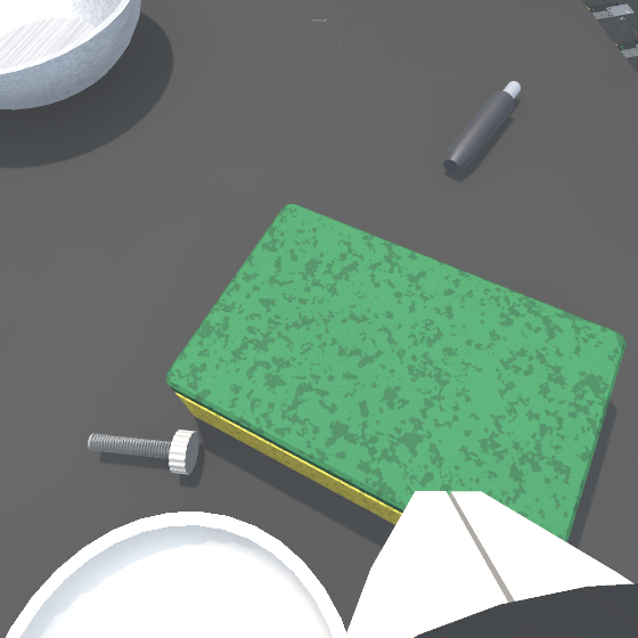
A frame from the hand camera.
If you measured from the camera, how much farther would the bowl at pixel (49, 34) be than the sponge at pixel (400, 374)? (in centimetres) Return JSON. -> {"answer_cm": 11.0}
Camera distance of the plug at pixel (481, 129)? (in centimetres) Return JSON. -> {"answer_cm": 19.7}
Depth estimate for pixel (49, 417), please. (in centimetres) Return JSON. -> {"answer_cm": 16.1}
What's the camera's distance to pixel (297, 138)? (in centimetres) Return JSON. -> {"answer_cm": 21.2}
How far is it from pixel (75, 225) over to the bolt at pixel (174, 451)? (in centimetres) Return JSON. -> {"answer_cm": 10.2}
Guess how far the bolt at pixel (174, 451) is from the lens. (in centimetres) Return JSON. -> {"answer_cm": 14.3}
